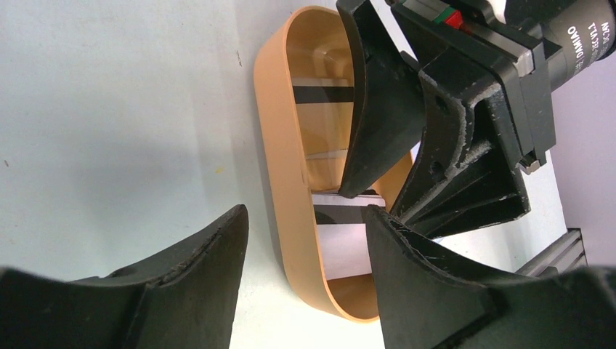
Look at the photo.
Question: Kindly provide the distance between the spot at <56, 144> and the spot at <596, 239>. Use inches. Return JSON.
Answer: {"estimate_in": 32}

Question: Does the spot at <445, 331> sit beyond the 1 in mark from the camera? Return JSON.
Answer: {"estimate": true}

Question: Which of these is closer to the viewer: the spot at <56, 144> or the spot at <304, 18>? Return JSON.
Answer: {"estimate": "spot at <56, 144>"}

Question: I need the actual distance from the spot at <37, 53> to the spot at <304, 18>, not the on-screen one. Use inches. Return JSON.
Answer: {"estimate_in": 6}

